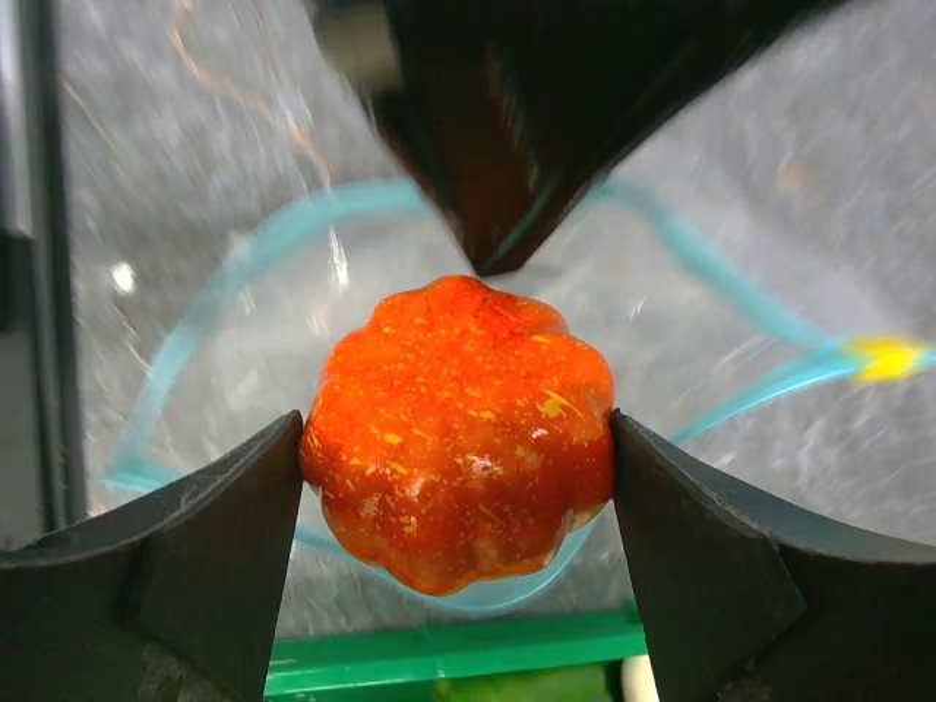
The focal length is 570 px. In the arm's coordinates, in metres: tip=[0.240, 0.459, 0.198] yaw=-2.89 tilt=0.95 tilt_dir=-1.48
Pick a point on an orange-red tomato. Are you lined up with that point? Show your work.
Orange-red tomato: at (457, 442)
Spot straight below the gripper: (457, 432)
Error right in the picture ~ -0.006 m
Error up in the picture ~ 0.000 m
Picture right, in the arm's axes = (cos(yaw), sin(yaw)) = (cos(-2.89), sin(-2.89)) = (-0.969, -0.249)
Picture up, in the arm's axes = (-sin(yaw), cos(yaw)) = (0.249, -0.969)
Move = error right * picture right + error up * picture up = -0.006 * (-0.969, -0.249) + 0.000 * (0.249, -0.969) = (0.006, 0.001) m
New position = tip + move = (0.240, 0.459) + (0.006, 0.001) = (0.246, 0.460) m
Length of the move = sqrt(0.006**2 + 0.001**2) = 0.006 m
Lined up (within 0.02 m)? 0.006 < 0.02, so yes
